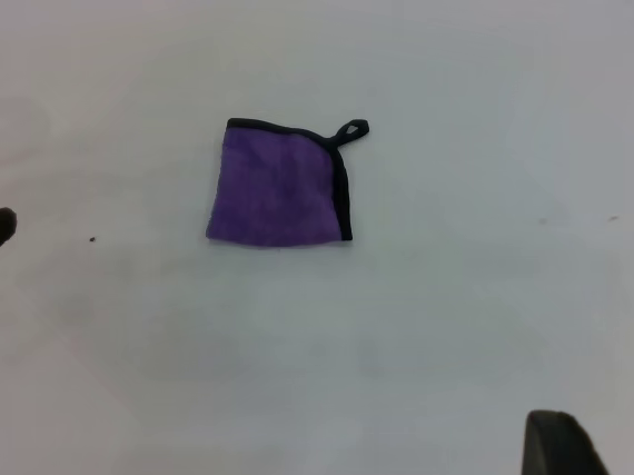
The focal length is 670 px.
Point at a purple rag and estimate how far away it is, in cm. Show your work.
Pixel: (280, 184)
Edges: (220, 169), (348, 189)
Size in pixels = √((348 − 220)² + (189 − 169)²) = 130 px
Actual size ≈ 11.1 cm
Depth = focal length × actual size / size in pixels = 670 × 11.1 / 130 = 57.2 cm
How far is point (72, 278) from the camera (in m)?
0.540
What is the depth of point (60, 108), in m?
0.633
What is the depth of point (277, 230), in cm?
56.0
